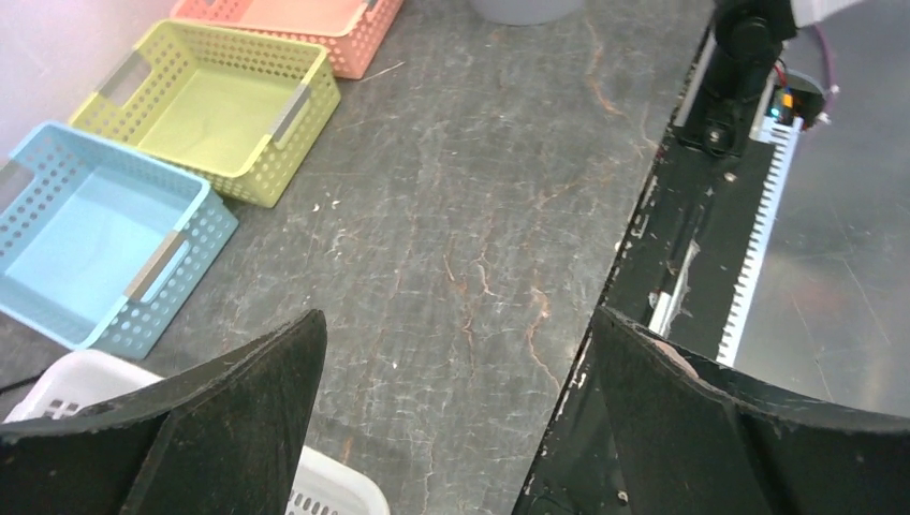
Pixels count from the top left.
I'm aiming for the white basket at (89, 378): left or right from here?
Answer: left
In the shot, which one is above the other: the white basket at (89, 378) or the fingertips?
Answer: the fingertips
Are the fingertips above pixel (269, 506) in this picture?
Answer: yes
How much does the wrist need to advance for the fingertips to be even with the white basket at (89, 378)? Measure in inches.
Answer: 4.0 inches
